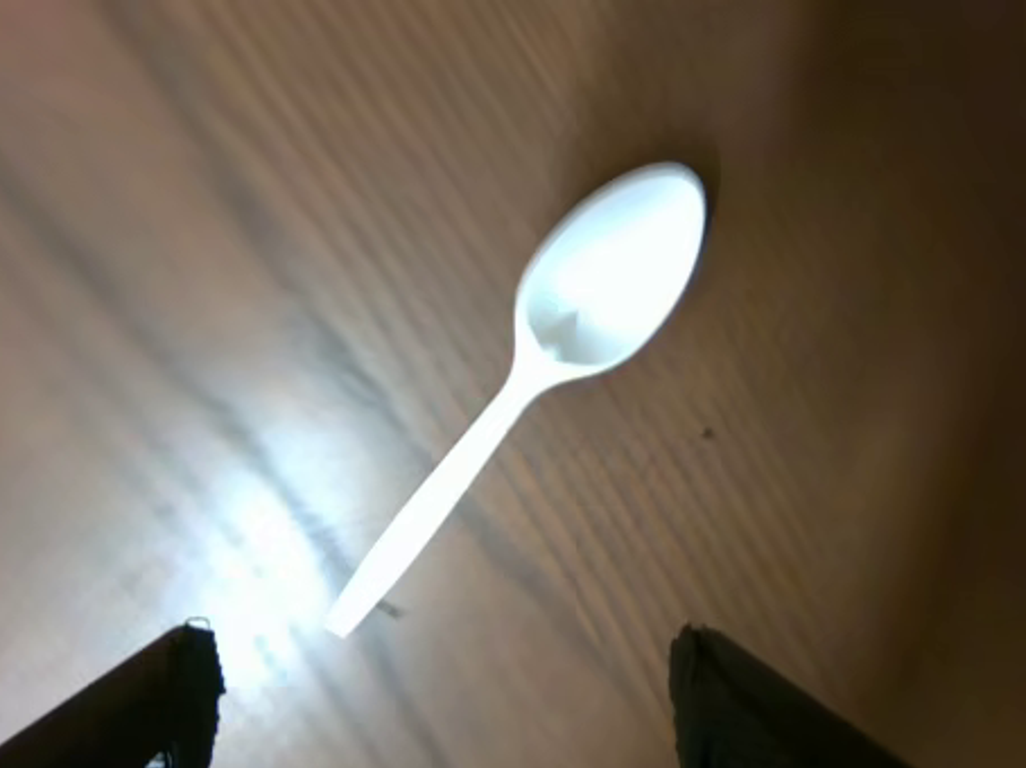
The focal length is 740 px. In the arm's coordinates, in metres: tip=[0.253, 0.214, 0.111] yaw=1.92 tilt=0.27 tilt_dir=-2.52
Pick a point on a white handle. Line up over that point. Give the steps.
White handle: pixel (428, 507)
Spot straight below the gripper: (465, 441)
Error right in the image ≈ -0.011 m
Error up in the image ≈ -0.021 m
Image right, in the arm's axes = (cos(yaw), sin(yaw)) = (cos(1.92), sin(1.92)) = (-0.342, 0.940)
Image up, in the arm's axes = (-sin(yaw), cos(yaw)) = (-0.940, -0.342)
Move = error right * image right + error up * image up = -0.011 * (-0.342, 0.940) + (-0.021) * (-0.940, -0.342) = (0.024, -0.003) m
Goal = tip + move = (0.253, 0.214) + (0.024, -0.003) = (0.277, 0.211) m
Distance to move = sqrt(0.024^2 + (-0.003)^2) = 0.024 m
Lined up before moving (within 0.02 m)? 0.024 >= 0.02, so no
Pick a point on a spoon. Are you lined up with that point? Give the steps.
Spoon: pixel (604, 278)
Spot straight below the gripper: (465, 441)
Error right in the image ≈ 0.035 m
Error up in the image ≈ 0.048 m
Image right, in the arm's axes = (cos(yaw), sin(yaw)) = (cos(1.92), sin(1.92)) = (-0.342, 0.940)
Image up, in the arm's axes = (-sin(yaw), cos(yaw)) = (-0.940, -0.342)
Move = error right * image right + error up * image up = 0.035 * (-0.342, 0.940) + 0.048 * (-0.940, -0.342) = (-0.057, 0.016) m
Goal = tip + move = (0.253, 0.214) + (-0.057, 0.016) = (0.196, 0.230) m
Distance to move = sqrt((-0.057)^2 + 0.016^2) = 0.059 m
Lined up (within 0.02 m)? 0.059 >= 0.02, so no
